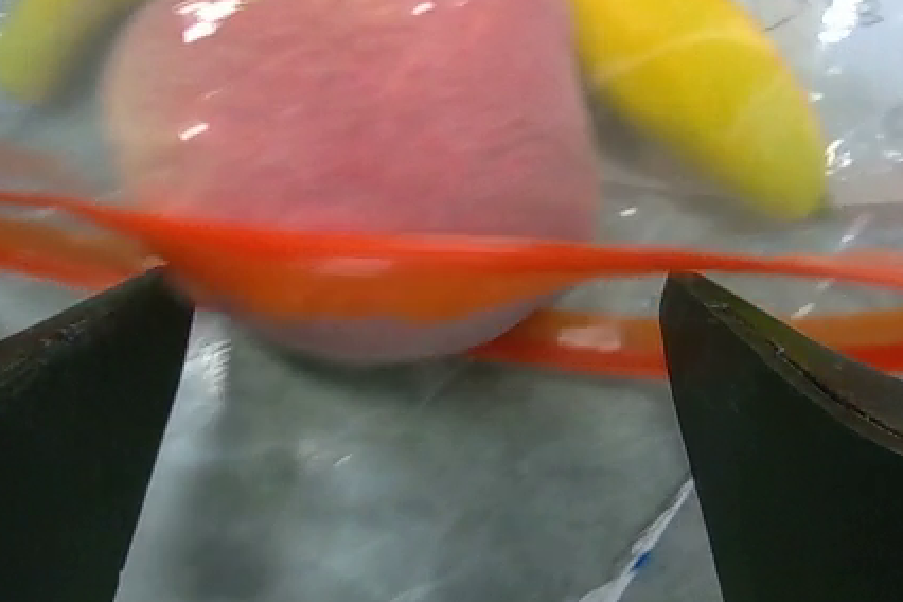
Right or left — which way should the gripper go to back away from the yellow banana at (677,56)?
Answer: Left.
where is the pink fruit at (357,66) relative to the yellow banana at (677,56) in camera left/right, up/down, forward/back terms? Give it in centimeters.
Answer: 5.5 cm left, 0.4 cm down and 1.4 cm back.
